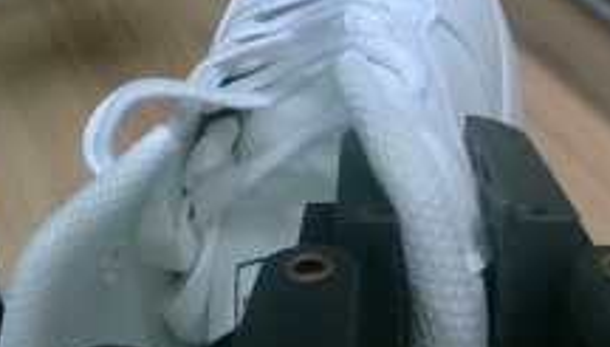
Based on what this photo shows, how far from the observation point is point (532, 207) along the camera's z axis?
0.07 meters

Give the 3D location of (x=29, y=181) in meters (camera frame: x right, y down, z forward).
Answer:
(-0.124, 0.003, 0.296)

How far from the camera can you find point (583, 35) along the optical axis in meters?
0.29

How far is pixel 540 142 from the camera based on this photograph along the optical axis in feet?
0.86

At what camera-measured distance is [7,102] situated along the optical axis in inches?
12.75

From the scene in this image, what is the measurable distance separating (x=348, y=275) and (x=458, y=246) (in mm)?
17

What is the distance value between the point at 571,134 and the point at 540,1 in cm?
8.4

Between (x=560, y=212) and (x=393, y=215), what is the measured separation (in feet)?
0.07

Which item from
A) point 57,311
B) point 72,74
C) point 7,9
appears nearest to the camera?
point 57,311

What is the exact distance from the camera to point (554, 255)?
74mm

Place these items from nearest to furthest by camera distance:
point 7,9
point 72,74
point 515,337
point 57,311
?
point 515,337 < point 57,311 < point 72,74 < point 7,9

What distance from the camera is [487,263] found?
80 millimetres

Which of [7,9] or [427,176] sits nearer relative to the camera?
[427,176]

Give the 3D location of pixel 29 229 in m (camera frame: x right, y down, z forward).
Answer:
(-0.118, 0.024, 0.282)

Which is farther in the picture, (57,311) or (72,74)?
(72,74)

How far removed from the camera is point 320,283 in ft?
0.23

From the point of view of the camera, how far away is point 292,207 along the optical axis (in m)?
0.14

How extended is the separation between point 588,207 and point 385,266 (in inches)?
7.75

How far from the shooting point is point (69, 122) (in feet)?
1.02

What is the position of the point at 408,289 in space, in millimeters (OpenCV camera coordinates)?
(14, 15, 80)

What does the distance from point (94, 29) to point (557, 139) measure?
24.7 cm

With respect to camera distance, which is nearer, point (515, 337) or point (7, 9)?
point (515, 337)

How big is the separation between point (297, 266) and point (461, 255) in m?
0.02
